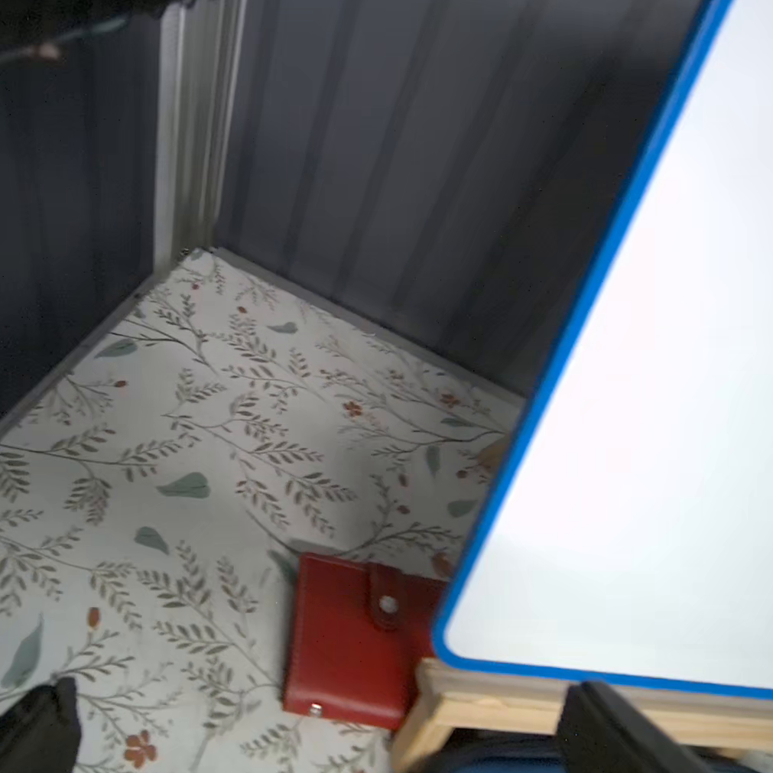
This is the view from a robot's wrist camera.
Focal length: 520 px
To grasp the red wallet, the jaws have to slide right.
Looking through the camera, the red wallet is about 11.3 inches away.
